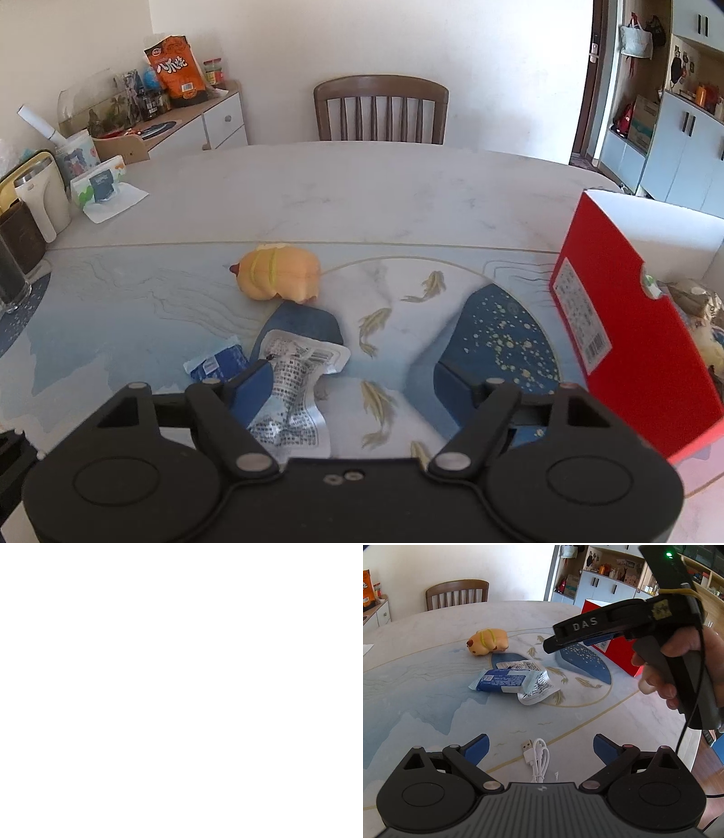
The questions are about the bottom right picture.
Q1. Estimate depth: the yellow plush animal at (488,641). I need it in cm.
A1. About 27.8 centimetres.

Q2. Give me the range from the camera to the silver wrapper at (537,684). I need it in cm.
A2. About 23.9 centimetres.

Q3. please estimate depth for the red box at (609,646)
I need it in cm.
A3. About 37.6 centimetres.

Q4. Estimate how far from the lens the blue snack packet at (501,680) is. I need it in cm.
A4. About 22.9 centimetres.

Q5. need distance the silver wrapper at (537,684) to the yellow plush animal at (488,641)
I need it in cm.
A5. About 12.4 centimetres.

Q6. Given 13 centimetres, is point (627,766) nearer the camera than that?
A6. Yes.

